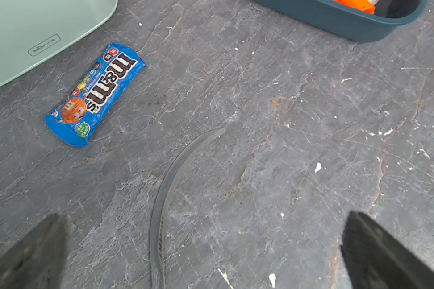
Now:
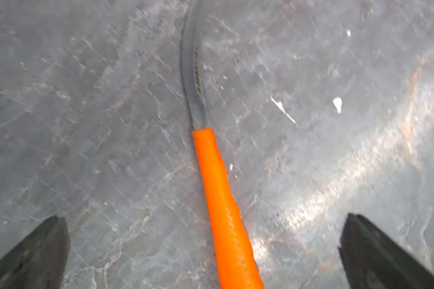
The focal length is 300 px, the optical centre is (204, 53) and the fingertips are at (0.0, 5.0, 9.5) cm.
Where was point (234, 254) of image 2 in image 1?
out of view
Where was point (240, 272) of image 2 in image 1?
out of view
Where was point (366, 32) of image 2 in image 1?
[295, 215]
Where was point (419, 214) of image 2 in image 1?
out of view
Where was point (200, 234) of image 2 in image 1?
out of view
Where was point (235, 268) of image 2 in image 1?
out of view
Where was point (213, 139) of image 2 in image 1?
out of view
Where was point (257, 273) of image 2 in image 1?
out of view
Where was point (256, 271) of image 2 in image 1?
out of view
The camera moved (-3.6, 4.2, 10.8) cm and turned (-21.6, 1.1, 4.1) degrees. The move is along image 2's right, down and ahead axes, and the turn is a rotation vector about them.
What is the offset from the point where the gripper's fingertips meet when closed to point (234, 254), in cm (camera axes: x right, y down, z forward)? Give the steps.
Same point in image 1: out of view, so can't triangulate
Estimated depth ≈ 21.3 cm
Right of the camera ≈ 2.2 cm
Down from the camera ≈ 13.4 cm
From the fingertips = (right, down, depth) − fingertips = (2.2, 13.4, 21.3) − (0.0, 5.0, 9.5) = (2.2, 8.4, 11.8) cm
If I closed now, would that point be between the fingertips? no
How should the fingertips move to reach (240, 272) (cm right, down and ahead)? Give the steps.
Same point in image 1: out of view, so can't triangulate
Estimated depth ≈ 21.1 cm
Right of the camera ≈ 2.6 cm
Down from the camera ≈ 14.4 cm
From the fingertips = (right, down, depth) − fingertips = (2.6, 14.4, 21.1) − (0.0, 5.0, 9.5) = (2.6, 9.4, 11.6) cm
If I closed now, would that point be between the fingertips? no
